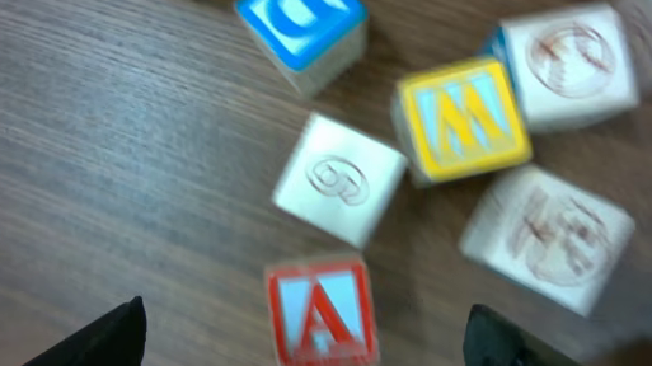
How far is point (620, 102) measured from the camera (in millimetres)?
119

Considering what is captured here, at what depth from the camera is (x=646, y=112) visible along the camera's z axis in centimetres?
14.8

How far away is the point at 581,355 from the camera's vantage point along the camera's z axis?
144 millimetres

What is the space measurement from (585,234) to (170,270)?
0.452 feet

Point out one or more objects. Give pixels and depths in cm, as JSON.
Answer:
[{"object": "loose cubes", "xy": [339, 181], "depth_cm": 12.2}]

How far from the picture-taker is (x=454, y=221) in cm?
14.9

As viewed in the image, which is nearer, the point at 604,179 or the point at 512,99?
the point at 512,99

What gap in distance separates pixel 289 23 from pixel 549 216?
9.4cm

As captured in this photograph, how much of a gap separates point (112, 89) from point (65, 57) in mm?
26

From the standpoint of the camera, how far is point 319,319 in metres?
0.119

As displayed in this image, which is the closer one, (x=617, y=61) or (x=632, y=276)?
(x=617, y=61)

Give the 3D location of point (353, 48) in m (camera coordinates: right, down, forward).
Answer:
(0.010, -0.047, 0.144)

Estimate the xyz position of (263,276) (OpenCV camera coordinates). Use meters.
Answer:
(-0.023, 0.035, 0.153)

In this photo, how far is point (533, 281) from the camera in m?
0.117

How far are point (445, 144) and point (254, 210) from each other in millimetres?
73

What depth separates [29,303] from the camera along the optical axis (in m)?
0.159

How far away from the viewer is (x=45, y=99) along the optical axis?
0.164 meters
